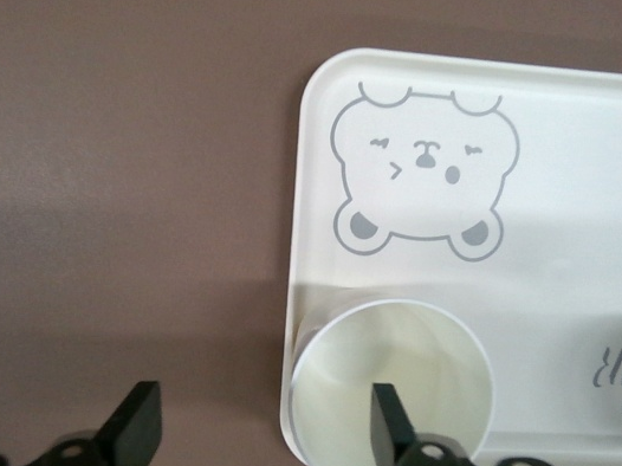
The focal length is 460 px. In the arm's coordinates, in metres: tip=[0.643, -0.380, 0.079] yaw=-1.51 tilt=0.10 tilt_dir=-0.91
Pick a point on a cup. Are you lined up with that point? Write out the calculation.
Cup: at (362, 338)
Spot straight below the gripper: (262, 353)
Error right in the picture: about 0.054 m
Error up in the picture: about 0.008 m
Picture right, in the arm's axes = (cos(yaw), sin(yaw)) = (cos(-1.51), sin(-1.51)) = (0.061, -0.998)
Picture up, in the arm's axes = (-sin(yaw), cos(yaw)) = (0.998, 0.061)
Move = error right * picture right + error up * picture up = 0.054 * (0.061, -0.998) + 0.008 * (0.998, 0.061) = (0.011, -0.053) m
New position = tip + move = (0.643, -0.380) + (0.011, -0.053) = (0.654, -0.433) m
Distance to move = sqrt(0.011^2 + (-0.053)^2) = 0.054 m
Lined up (within 0.02 m)? 0.054 >= 0.02, so no
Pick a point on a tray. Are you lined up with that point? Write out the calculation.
Tray: at (493, 193)
Spot straight below the gripper: (262, 353)
Error right in the picture: about 0.127 m
Error up in the picture: about 0.083 m
Picture right, in the arm's axes = (cos(yaw), sin(yaw)) = (cos(-1.51), sin(-1.51)) = (0.061, -0.998)
Picture up, in the arm's axes = (-sin(yaw), cos(yaw)) = (0.998, 0.061)
Move = error right * picture right + error up * picture up = 0.127 * (0.061, -0.998) + 0.083 * (0.998, 0.061) = (0.091, -0.122) m
New position = tip + move = (0.643, -0.380) + (0.091, -0.122) = (0.734, -0.502) m
Distance to move = sqrt(0.091^2 + (-0.122)^2) = 0.152 m
Lined up (within 0.02 m)? 0.152 >= 0.02, so no
